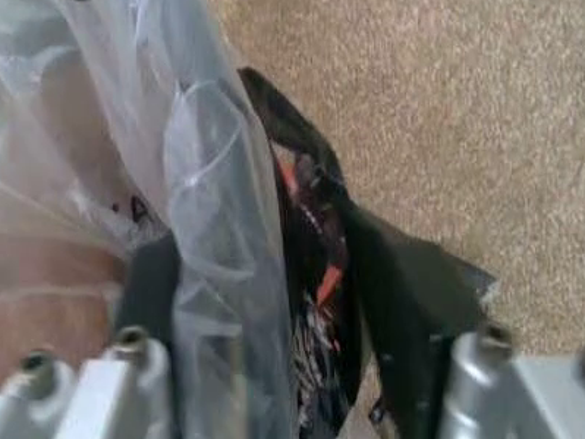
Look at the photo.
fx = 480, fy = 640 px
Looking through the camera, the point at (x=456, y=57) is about 33.2 centimetres away.
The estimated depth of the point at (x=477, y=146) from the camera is 32.6 centimetres.
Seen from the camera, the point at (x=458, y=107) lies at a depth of 33.0 centimetres.
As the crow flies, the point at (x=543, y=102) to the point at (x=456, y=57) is 5.5 centimetres.
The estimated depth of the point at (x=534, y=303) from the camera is 31.4 centimetres.
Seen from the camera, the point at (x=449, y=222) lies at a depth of 32.8 centimetres.
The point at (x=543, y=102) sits 31.8 centimetres from the camera.
